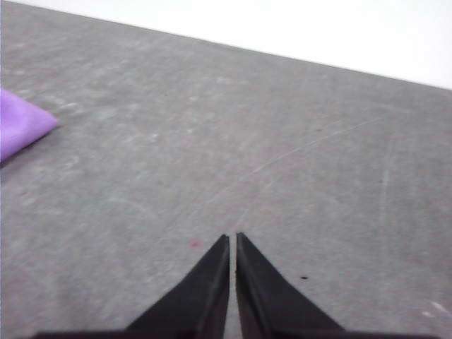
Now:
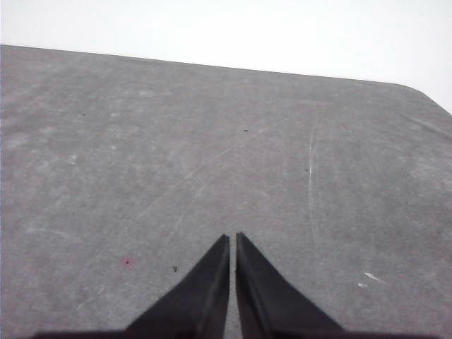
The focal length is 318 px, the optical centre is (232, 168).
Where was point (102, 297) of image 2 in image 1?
[170, 273]
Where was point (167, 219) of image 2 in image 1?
[233, 209]
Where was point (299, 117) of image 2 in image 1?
[378, 123]
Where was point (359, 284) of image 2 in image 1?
[425, 313]
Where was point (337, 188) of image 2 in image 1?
[413, 206]
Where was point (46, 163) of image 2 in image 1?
[130, 138]
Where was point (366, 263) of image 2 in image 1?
[436, 293]
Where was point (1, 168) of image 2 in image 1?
[92, 137]
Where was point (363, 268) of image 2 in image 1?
[431, 296]
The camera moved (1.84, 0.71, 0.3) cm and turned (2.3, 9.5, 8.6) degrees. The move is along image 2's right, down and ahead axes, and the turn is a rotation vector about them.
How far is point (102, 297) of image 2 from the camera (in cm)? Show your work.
Same point in image 1: (170, 273)
Lens distortion: small
Corrected for the turn = (170, 273) rotated by (-2.3, -9.5, -8.6) degrees = (130, 305)
Disparity in x = 130 − 102 = 28 px
Pixels from centre = 130 − 232 = -102 px
Depth = (focal length × move right − pixels from centre × move ahead) / disparity = (318 × 1.84 − (-102) × 0.3) / 28 = (585.12 − (-30.6)) / 28 = 615.72 / 28 = 22.0 cm
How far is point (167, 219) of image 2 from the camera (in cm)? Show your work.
Same point in image 1: (233, 209)
Lens distortion: small
Corrected for the turn = (233, 209) rotated by (-2.3, -9.5, -8.6) degrees = (187, 226)
Disparity in x = 187 − 167 = 20 px
Pixels from centre = 187 − 232 = -45 px
Depth = (focal length × move right − pixels from centre × move ahead) / disparity = (318 × 1.84 − (-45) × 0.3) / 20 = (585.12 − (-13.5)) / 20 = 598.62 / 20 = 29.9 cm
